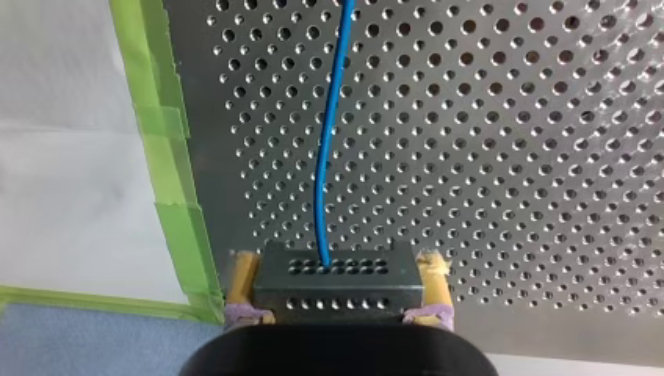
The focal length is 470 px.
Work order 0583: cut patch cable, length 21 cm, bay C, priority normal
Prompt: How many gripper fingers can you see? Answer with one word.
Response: two

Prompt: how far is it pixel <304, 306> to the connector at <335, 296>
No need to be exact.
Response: 8 mm

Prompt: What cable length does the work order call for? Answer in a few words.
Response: 21 cm

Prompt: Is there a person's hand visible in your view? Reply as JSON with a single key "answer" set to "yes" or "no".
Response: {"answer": "no"}

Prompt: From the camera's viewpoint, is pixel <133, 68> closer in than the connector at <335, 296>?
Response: no

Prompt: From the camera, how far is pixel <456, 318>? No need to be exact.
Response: 430 mm

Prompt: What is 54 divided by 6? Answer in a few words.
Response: 9

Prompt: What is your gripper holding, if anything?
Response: a dark block with a blue cable

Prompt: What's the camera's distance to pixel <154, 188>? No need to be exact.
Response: 411 mm

